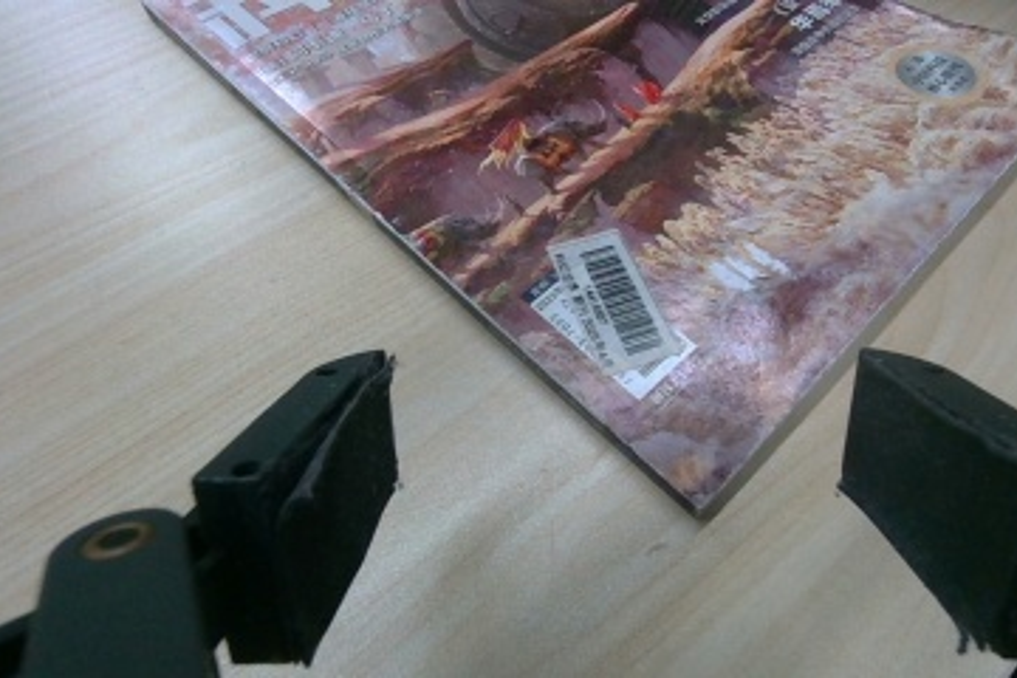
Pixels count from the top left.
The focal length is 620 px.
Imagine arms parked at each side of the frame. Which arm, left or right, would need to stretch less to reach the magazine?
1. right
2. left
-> 1
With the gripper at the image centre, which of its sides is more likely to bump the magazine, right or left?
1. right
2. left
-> 1
